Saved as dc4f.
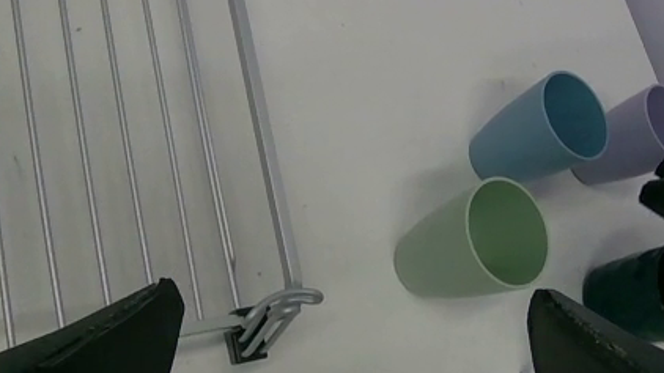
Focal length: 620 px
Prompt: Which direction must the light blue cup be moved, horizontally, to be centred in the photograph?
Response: left

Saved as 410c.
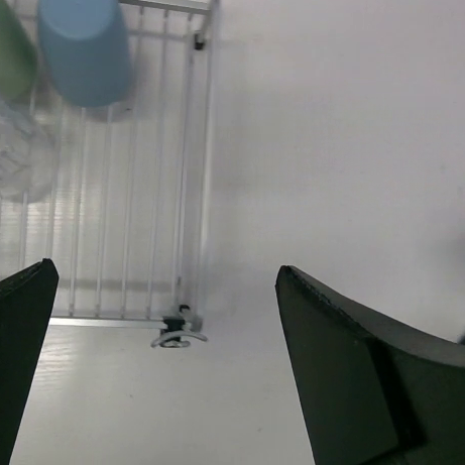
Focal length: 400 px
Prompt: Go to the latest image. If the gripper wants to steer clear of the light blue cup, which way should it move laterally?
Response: right

